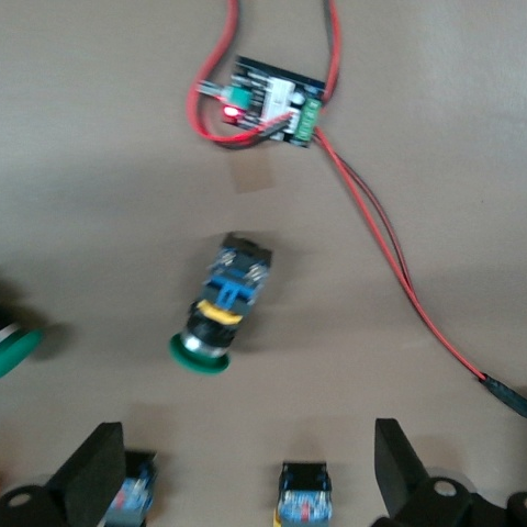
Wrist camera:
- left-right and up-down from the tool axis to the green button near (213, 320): left 1 in, up 1 in
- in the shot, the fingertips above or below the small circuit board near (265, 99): below
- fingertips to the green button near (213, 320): 3 in
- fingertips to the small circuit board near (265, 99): 6 in
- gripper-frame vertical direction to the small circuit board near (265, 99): up
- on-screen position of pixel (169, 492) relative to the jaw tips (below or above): below
